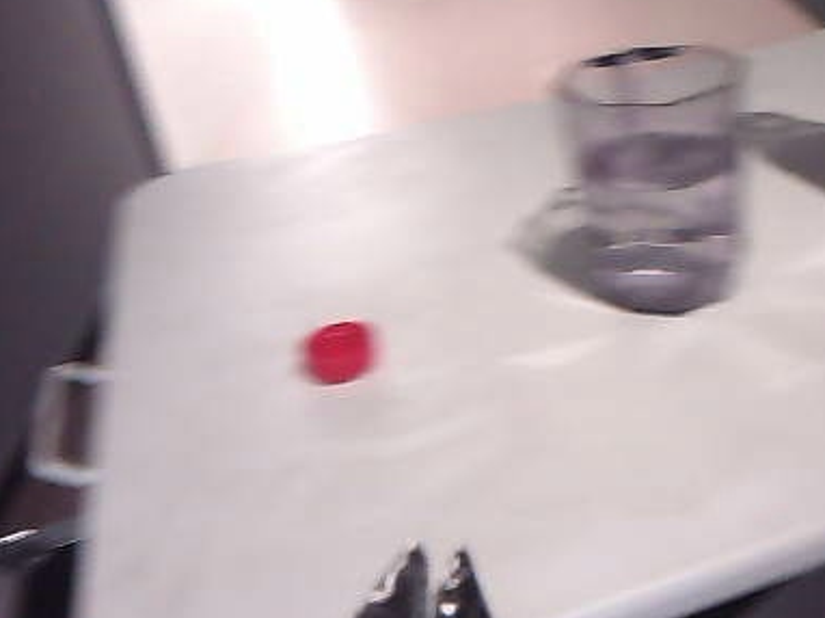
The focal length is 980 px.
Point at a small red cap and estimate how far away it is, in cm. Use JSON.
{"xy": [335, 348], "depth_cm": 43.2}
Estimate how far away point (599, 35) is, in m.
3.938
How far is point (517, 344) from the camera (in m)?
0.440
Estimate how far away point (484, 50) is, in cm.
398.3
